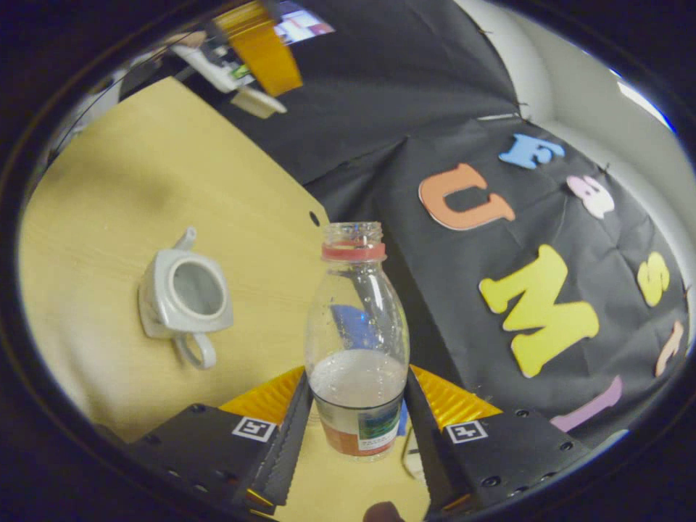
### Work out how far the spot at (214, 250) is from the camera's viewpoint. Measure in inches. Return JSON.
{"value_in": 10.7}

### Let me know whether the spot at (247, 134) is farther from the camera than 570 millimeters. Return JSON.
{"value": true}

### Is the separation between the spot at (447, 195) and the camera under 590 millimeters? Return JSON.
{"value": false}

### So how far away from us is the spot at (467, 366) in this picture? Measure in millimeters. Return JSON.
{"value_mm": 503}

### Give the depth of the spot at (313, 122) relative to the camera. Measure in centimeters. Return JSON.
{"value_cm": 93.3}

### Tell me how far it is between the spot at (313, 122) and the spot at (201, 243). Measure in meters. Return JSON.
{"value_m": 0.996}

